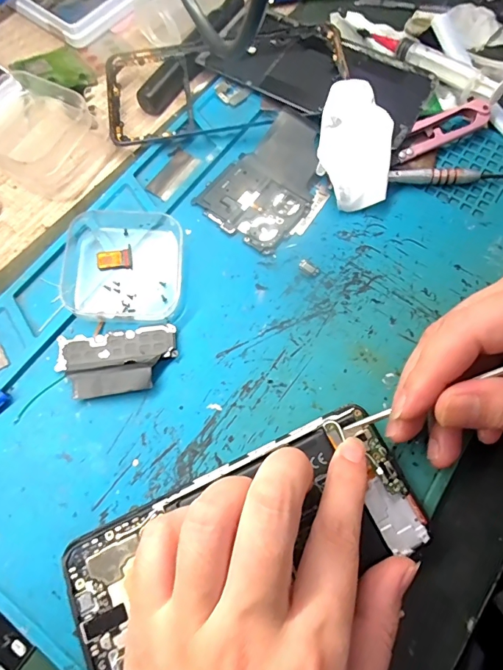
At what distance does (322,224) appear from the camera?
9.83 inches

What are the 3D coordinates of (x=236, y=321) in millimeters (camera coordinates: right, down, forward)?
(-8, -8, 228)

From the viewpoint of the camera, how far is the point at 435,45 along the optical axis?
0.28m

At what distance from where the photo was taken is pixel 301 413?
0.690ft

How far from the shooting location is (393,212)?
0.25 m

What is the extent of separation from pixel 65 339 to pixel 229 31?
248 millimetres

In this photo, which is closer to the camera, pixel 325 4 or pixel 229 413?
pixel 229 413

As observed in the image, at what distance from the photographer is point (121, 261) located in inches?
9.22

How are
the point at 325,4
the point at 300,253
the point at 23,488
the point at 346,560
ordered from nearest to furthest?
the point at 346,560
the point at 23,488
the point at 300,253
the point at 325,4

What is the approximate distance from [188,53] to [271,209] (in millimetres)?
134

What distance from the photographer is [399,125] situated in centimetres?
26.0

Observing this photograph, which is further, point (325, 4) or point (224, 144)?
point (325, 4)

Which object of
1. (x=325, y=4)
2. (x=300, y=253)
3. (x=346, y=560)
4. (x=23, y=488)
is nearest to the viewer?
(x=346, y=560)

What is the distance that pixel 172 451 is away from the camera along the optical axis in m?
0.20

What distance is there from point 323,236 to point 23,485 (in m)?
0.21

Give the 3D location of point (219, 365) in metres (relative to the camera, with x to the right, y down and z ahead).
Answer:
(-0.017, 0.016, 0.219)

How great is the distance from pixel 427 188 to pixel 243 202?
0.12 metres

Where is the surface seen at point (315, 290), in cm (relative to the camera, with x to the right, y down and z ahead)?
(3.7, -2.5, 23.4)

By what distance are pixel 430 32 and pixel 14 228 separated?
0.30 m

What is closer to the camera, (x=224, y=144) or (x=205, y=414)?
(x=205, y=414)

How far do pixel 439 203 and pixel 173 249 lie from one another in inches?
6.51

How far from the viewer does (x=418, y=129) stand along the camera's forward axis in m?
0.26

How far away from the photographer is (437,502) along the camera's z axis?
0.632ft
